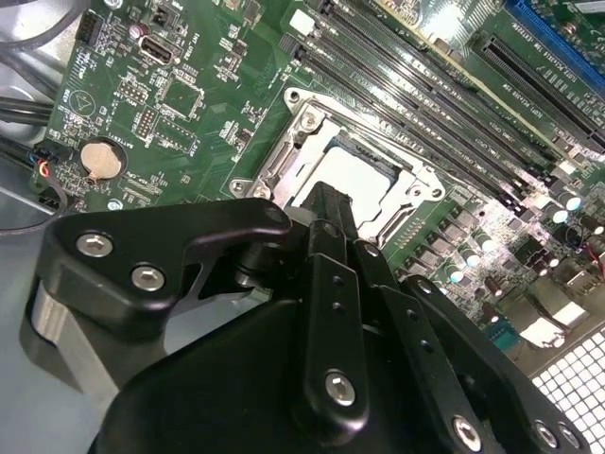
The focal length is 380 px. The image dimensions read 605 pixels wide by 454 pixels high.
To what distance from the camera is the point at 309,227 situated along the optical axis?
0.121 metres

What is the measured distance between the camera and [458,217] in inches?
8.38

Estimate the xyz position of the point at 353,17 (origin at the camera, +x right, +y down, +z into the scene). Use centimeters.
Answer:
(2.3, -9.3, 16.6)

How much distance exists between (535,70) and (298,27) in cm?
11.8

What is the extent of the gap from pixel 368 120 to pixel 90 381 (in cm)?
16.4

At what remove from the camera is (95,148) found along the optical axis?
0.619 ft

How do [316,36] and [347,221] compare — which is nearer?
[347,221]

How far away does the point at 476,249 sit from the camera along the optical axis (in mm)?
229

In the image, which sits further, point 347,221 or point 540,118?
point 540,118

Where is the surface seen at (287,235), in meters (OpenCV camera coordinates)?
(-0.004, 0.003, 0.112)

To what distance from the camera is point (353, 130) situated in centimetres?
19.1

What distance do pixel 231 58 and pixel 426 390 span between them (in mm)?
162

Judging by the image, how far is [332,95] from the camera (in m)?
0.184

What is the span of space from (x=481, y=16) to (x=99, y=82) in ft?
0.598

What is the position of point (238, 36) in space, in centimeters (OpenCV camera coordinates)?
(-2.9, -8.7, 17.1)

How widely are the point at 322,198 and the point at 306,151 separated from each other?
0.171 ft

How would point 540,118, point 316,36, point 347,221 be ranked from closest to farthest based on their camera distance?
1. point 347,221
2. point 316,36
3. point 540,118

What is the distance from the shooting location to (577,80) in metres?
0.184

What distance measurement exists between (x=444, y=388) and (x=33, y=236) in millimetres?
201

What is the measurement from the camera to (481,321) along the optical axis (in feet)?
0.854

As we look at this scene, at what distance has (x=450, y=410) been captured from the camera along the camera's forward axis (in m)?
0.068

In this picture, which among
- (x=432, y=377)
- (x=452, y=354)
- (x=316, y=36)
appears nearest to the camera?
(x=432, y=377)

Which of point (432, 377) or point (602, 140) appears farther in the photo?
point (602, 140)
